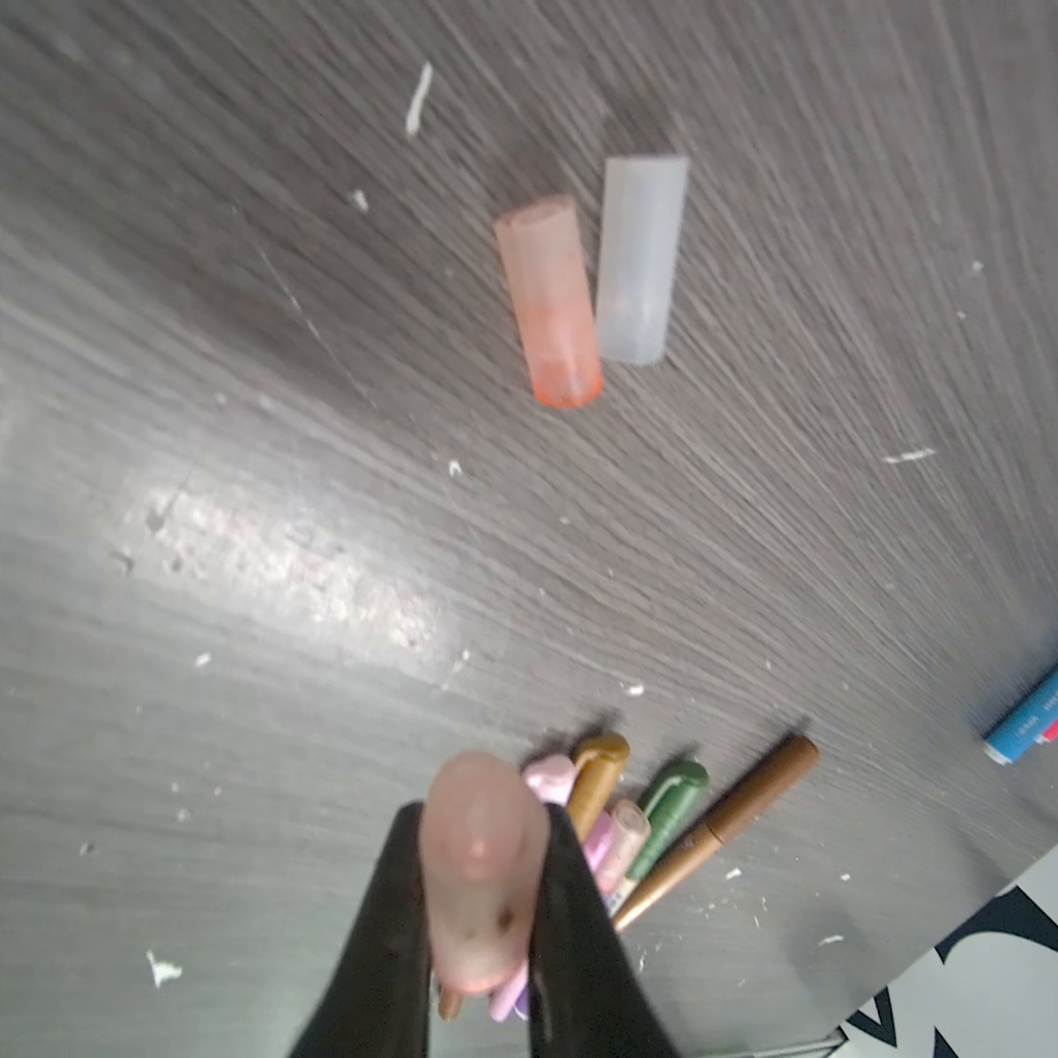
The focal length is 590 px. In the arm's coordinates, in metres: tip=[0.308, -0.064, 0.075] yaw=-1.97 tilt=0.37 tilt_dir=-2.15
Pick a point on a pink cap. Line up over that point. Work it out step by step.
Pink cap: pixel (473, 879)
Spot straight below the gripper: (470, 842)
Gap right in the picture: about -0.005 m
Gap up in the picture: about 0.016 m (measured parallel to the ground, though from here the point appears below the landing spot)
Picture right, in the arm's axes = (cos(yaw), sin(yaw)) = (cos(-1.97), sin(-1.97)) = (-0.389, -0.921)
Picture up, in the arm's axes = (-sin(yaw), cos(yaw)) = (0.921, -0.389)
Move = gap right * picture right + gap up * picture up = -0.005 * (-0.389, -0.921) + 0.016 * (0.921, -0.389) = (0.017, -0.002) m
Target = tip + move = (0.308, -0.064) + (0.017, -0.002) = (0.325, -0.066) m
Distance to move = sqrt(0.017^2 + (-0.002)^2) = 0.017 m
Lined up before the move (within 0.02 m)? 0.017 < 0.02, so yes
